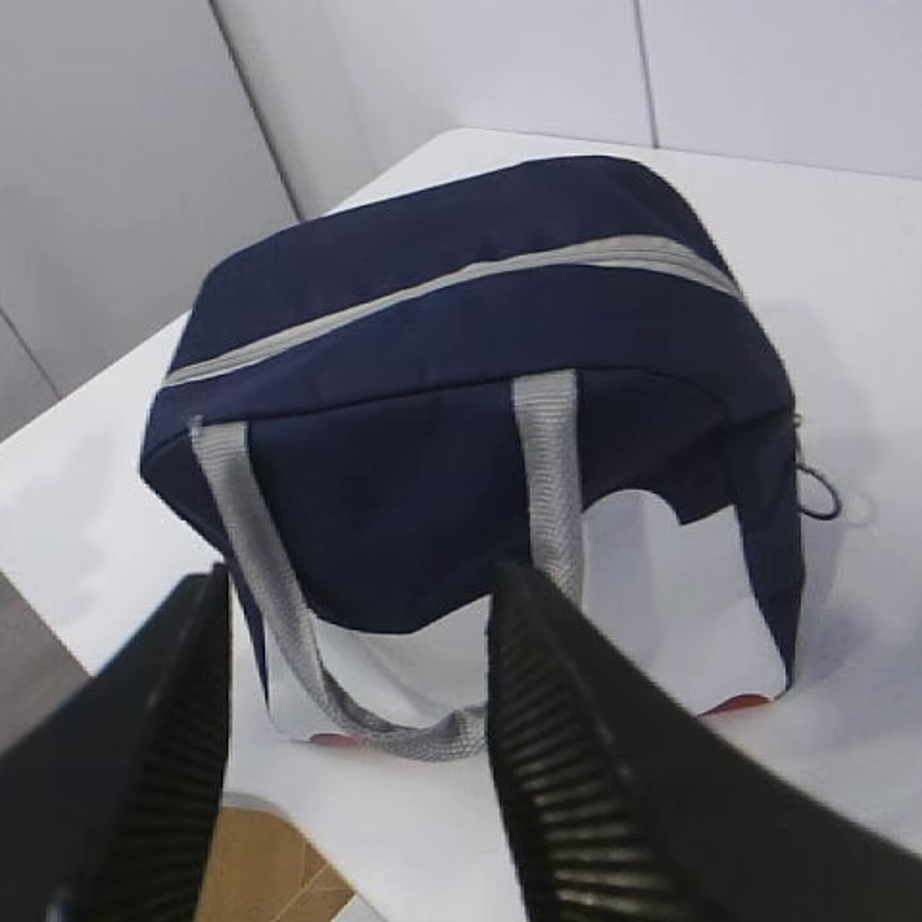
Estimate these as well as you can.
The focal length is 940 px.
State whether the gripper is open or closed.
The gripper is open.
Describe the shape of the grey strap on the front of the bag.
The grey strap forms a U-shaped loop hanging down.
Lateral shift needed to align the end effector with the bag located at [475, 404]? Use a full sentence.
For the fingers to line up with the bag located at [475, 404], the hand should shift 1.6 inches right.
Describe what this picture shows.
A navy blue and white bag with grey straps and a grey zipper sits on a white surface, with the two black jaws of a gripper in front of it.
